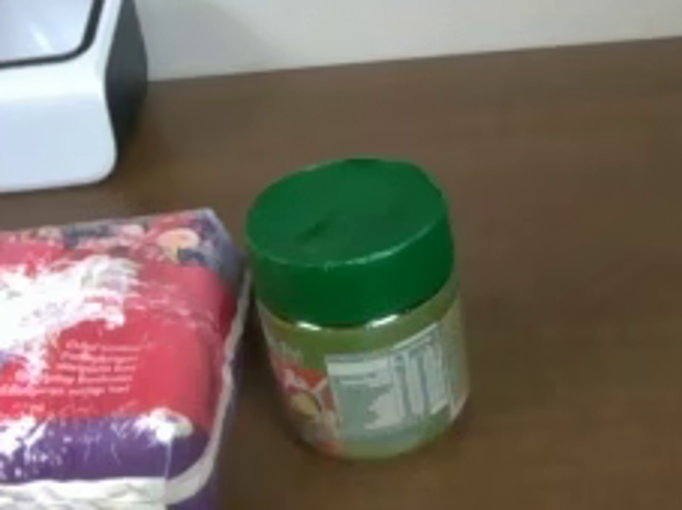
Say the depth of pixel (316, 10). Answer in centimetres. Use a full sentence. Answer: The z-distance from the camera to pixel (316, 10) is 61.4 centimetres.
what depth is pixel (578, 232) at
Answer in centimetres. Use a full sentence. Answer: In camera coordinates, pixel (578, 232) has a depth of 43.4 centimetres.
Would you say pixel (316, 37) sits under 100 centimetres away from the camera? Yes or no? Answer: yes
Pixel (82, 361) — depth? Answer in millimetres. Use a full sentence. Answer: Looking through the camera, pixel (82, 361) is about 315 millimetres away.
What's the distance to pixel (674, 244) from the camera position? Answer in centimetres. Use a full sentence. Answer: Along the camera's viewing axis, pixel (674, 244) is 41.6 centimetres out.
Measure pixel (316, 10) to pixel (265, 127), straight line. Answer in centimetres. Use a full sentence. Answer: The real-world distance between pixel (316, 10) and pixel (265, 127) is approximately 9.6 centimetres.
